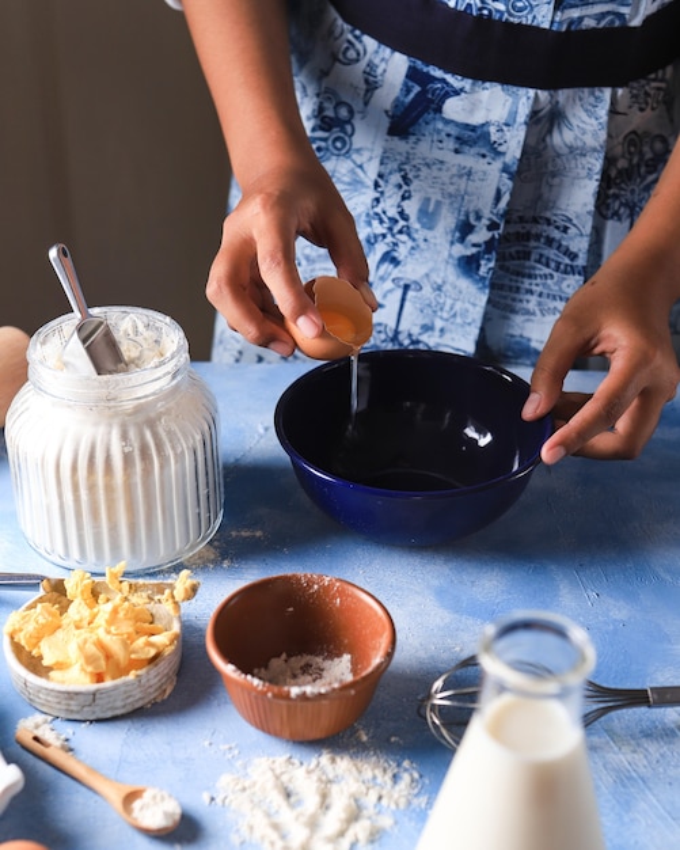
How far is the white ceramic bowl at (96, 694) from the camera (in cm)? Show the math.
Opposite edges: (6, 662), (182, 652)
Real span across the view ~ 12.9 cm
Span in pixels = sqrt((182 - 6)**2 + (662 - 652)**2) = 176 px
Focal length ~ 1040 px
Distance from the camera = focal length * real span / span in pixels = 1040 * 12.9 / 176 = 76.2 cm
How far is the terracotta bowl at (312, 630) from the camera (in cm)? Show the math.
Opposite edges: (206, 645), (396, 645)
Real span across the view ~ 14.2 cm
Span in pixels = 396 - 206 = 190 px
Distance from the camera = focal length * real span / span in pixels = 1040 * 14.2 / 190 = 77.7 cm
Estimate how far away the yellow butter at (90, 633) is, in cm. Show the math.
Opposite edges: (6, 624), (194, 597)
Real span across the view ~ 14.3 cm
Span in pixels = sqrt((194 - 6)**2 + (624 - 597)**2) = 190 px
Distance from the camera = focal length * real span / span in pixels = 1040 * 14.3 / 190 = 78.3 cm
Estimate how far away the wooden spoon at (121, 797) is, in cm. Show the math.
Opposite edges: (15, 737), (182, 816)
Real span across the view ~ 12.4 cm
Span in pixels = sqrt((182 - 15)**2 + (816 - 737)**2) = 185 px
Distance from the camera = focal length * real span / span in pixels = 1040 * 12.4 / 185 = 69.7 cm
